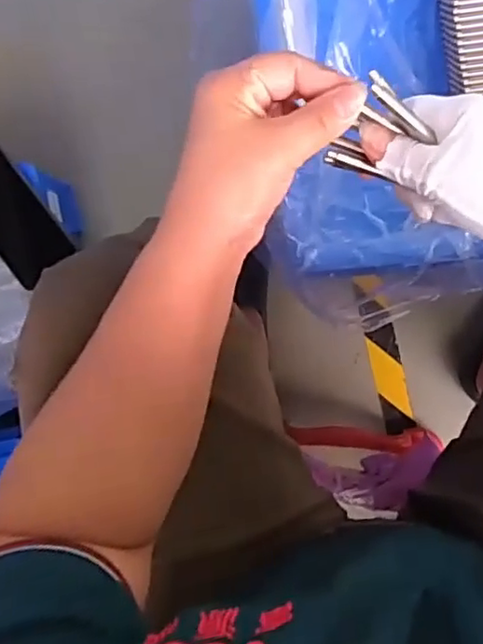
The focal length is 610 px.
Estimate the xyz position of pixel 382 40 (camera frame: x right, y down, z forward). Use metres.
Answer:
(0.152, -0.301, 0.610)

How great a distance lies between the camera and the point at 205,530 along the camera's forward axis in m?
0.416

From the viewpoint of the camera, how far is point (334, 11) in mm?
619

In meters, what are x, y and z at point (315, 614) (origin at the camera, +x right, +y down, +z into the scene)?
(0.036, 0.126, 0.274)

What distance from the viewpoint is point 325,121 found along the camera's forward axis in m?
0.313

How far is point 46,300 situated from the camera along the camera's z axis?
0.425m

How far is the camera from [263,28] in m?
0.529

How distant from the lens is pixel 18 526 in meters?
0.352

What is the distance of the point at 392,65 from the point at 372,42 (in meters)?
0.031

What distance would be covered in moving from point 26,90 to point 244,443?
2.211 feet

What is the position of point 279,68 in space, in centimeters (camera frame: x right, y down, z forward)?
(2.2, -13.4, 31.3)

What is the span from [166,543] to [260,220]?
0.217 metres

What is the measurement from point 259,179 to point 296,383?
55.8 centimetres

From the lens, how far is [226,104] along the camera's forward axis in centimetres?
30.7

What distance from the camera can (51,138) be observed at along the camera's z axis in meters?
0.901

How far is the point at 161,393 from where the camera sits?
0.342 m
